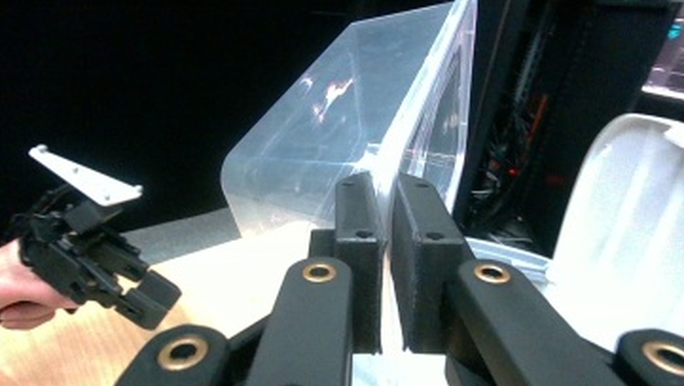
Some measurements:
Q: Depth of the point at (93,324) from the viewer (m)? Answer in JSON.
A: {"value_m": 0.50}
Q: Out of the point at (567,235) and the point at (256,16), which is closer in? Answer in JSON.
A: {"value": "point at (567,235)"}
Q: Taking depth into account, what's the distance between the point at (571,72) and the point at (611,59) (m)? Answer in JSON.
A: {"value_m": 0.28}
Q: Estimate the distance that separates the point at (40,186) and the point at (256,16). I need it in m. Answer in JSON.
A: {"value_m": 0.80}
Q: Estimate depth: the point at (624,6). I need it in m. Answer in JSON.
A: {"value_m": 1.53}
